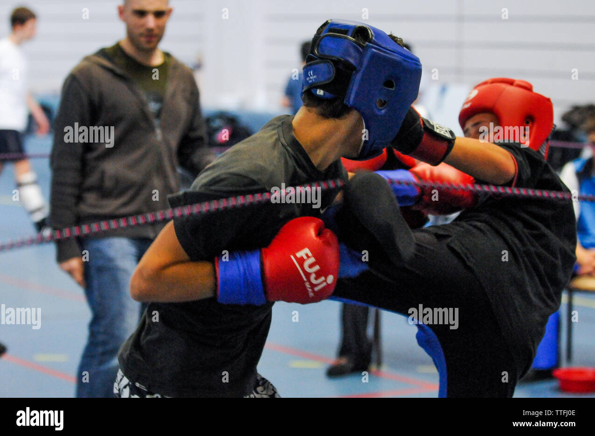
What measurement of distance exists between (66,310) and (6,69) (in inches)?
126

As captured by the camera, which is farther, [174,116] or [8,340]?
[8,340]

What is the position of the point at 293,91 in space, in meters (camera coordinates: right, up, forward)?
(-0.04, 1.24, 7.50)

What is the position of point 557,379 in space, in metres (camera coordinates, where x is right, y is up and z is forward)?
(1.52, -0.94, 4.51)

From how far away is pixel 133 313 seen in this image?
3057 mm

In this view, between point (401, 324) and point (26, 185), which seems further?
point (26, 185)

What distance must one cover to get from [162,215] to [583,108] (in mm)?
4469

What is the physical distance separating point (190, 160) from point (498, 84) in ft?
4.96

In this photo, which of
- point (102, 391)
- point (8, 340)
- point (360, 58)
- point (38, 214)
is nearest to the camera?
point (360, 58)

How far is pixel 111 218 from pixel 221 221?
1.56 metres

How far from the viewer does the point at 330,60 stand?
1.82 m

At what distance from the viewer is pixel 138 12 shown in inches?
126

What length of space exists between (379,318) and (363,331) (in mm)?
183

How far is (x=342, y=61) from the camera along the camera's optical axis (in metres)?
1.80

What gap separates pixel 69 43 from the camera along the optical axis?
48.5 ft

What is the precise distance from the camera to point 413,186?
2.28 metres

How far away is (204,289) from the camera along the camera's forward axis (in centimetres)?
176

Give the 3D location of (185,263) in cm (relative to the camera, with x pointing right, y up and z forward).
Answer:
(-26, -10, 177)

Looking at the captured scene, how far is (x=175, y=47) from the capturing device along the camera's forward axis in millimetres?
13229

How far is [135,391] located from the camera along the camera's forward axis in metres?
2.03

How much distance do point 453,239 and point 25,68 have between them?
272 inches

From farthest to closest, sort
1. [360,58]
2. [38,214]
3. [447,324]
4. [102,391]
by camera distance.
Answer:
[38,214] → [102,391] → [447,324] → [360,58]

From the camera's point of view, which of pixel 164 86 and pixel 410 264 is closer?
pixel 410 264
